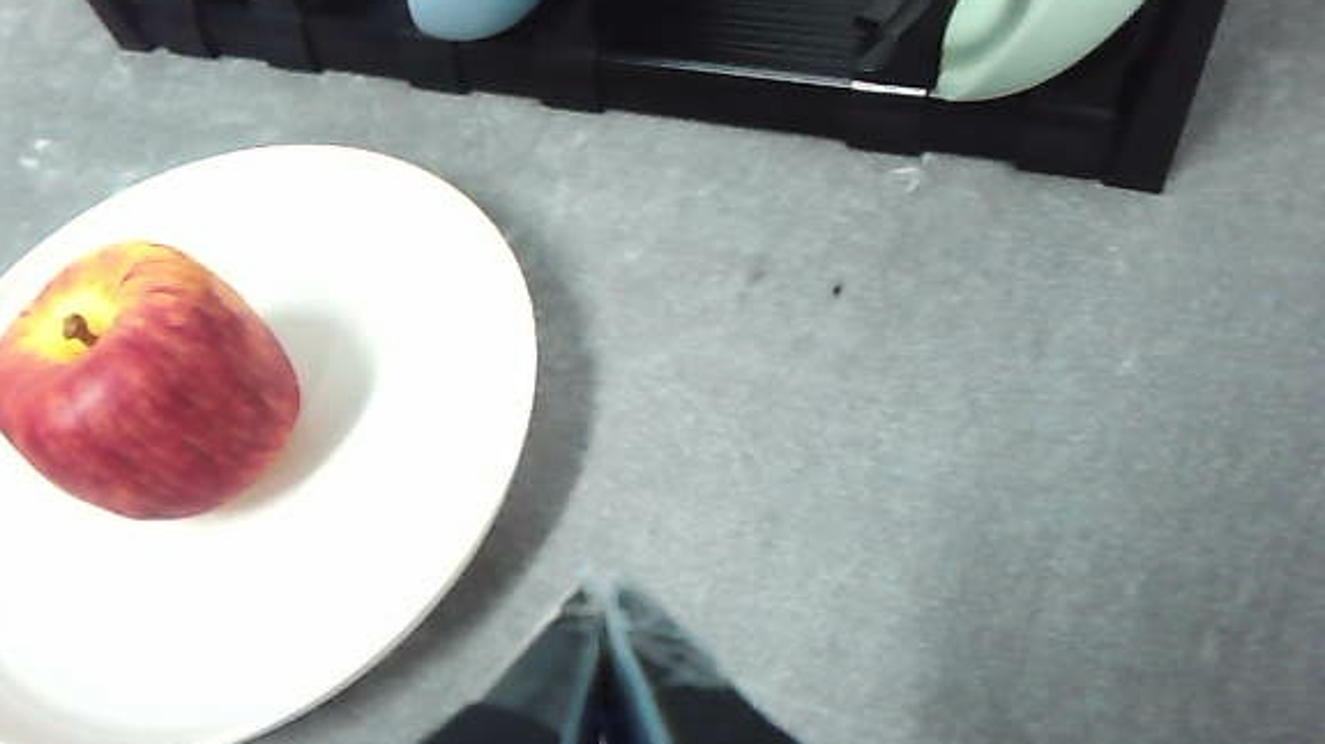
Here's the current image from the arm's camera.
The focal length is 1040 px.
Question: Real-world size check: the apple or the plate at (84,639), which is smaller?
Answer: the apple

Question: The apple stays where it is. Does the plate at (84,639) need to move up or down in the image to get there?
Answer: up

